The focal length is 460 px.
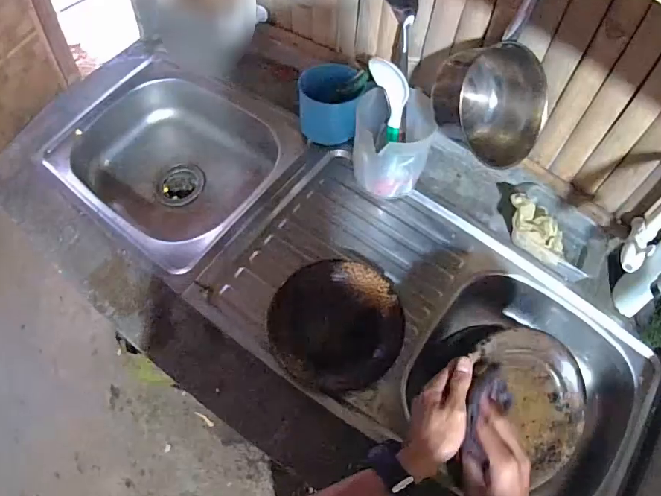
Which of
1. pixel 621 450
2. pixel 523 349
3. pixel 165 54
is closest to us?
pixel 523 349

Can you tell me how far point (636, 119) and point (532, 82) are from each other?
6.42 inches

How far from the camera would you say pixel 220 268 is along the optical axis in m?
0.703

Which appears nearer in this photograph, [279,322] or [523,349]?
[523,349]

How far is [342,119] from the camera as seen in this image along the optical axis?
739mm

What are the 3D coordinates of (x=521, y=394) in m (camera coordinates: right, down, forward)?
(0.219, 0.167, 0.475)

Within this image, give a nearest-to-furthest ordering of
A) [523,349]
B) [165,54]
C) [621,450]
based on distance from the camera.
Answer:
[523,349], [621,450], [165,54]

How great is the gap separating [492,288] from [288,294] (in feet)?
1.263

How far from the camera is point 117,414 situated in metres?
1.402

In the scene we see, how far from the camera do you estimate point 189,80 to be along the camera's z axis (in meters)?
0.973

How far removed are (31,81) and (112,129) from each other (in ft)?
3.916

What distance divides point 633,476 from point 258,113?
92.4 cm

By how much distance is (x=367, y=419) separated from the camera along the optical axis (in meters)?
0.599

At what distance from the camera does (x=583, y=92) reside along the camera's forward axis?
0.557m

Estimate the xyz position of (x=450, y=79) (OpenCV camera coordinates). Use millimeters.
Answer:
(160, -230, 579)

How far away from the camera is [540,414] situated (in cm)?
46.8

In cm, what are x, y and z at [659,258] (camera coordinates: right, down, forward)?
(50.4, 0.7, 57.2)

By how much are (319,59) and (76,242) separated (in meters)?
0.568

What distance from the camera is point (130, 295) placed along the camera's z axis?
666mm

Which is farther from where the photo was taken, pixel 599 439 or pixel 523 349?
pixel 599 439

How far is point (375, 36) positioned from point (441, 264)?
409 millimetres

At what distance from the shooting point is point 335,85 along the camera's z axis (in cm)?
75.7

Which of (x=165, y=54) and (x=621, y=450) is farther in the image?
(x=165, y=54)
